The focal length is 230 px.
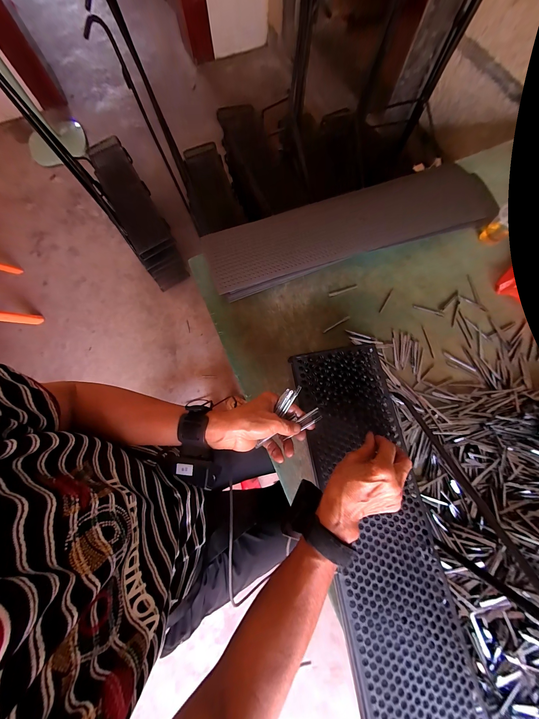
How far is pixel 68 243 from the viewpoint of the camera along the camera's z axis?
1.195m

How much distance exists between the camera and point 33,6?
4.540 feet

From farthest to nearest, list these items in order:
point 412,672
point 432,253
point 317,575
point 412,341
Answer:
point 432,253 > point 412,341 > point 412,672 > point 317,575

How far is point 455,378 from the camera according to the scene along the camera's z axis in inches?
17.87

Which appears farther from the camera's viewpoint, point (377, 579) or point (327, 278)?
point (327, 278)

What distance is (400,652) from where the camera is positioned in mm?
292

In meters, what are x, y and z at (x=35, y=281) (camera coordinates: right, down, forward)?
(-1.118, -0.374, 1.115)

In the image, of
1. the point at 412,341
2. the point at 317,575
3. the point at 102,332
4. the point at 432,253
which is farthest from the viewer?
the point at 102,332

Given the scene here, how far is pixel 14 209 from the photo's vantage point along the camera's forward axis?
1.186 metres

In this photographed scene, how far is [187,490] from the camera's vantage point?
366 mm

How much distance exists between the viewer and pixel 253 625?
0.246 meters

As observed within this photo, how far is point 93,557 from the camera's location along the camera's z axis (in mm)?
194

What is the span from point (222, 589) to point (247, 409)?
1.098 ft

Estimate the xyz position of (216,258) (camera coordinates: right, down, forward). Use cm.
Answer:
(-11.1, -21.3, 49.3)

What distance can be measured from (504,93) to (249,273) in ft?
3.504

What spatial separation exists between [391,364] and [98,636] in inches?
19.99

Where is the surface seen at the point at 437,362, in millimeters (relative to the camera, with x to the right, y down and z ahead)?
(335, 5, 465)

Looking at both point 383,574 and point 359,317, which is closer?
point 383,574

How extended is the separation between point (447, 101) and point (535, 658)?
1.497 metres

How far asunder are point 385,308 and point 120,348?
3.483 ft

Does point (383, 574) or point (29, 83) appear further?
point (29, 83)

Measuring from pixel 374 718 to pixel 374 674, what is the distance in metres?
0.043

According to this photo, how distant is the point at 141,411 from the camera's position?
0.298 meters
